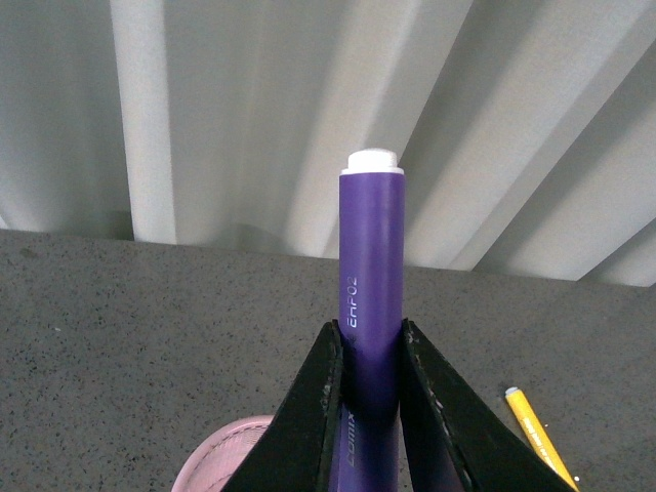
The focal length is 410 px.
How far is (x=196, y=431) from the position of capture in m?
0.297

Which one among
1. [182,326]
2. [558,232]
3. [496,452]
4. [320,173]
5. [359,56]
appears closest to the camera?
[496,452]

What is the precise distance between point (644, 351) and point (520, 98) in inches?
14.49

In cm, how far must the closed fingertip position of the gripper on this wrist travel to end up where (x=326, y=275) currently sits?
34.3

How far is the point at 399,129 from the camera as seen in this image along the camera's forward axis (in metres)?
0.354

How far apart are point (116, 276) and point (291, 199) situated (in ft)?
0.604

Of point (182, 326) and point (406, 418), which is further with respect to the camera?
point (182, 326)

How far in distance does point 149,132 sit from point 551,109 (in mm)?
331

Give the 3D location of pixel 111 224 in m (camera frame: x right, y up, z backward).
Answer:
(-0.222, 0.027, -0.417)

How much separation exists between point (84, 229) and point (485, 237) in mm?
430

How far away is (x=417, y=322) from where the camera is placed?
433 mm

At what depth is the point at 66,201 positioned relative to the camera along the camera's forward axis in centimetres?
38.0

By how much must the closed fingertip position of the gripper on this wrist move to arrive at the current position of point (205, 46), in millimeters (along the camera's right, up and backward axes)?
(-94, 164, -180)

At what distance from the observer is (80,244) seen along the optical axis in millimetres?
386

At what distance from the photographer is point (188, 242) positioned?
420mm

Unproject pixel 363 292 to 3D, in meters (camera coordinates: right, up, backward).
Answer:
(0.008, -0.009, -0.090)

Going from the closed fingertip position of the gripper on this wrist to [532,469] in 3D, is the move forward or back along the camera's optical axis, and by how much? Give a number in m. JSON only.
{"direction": "back", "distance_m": 0.043}

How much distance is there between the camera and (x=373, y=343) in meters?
0.089

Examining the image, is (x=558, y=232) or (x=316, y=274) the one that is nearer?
(x=316, y=274)

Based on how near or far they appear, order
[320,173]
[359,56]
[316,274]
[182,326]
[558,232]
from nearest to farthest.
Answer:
[359,56] < [182,326] < [320,173] < [316,274] < [558,232]

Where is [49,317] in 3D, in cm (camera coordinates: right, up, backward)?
(-22.5, -5.3, -32.9)

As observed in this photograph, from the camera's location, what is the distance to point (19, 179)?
1.121 feet

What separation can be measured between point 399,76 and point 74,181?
30.1 centimetres

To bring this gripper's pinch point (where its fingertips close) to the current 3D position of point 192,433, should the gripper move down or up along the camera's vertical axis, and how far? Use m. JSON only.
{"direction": "down", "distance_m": 0.110}

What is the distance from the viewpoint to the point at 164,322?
35.2 cm

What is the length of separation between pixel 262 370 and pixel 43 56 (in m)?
0.290

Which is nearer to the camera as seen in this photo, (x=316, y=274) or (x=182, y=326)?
(x=182, y=326)
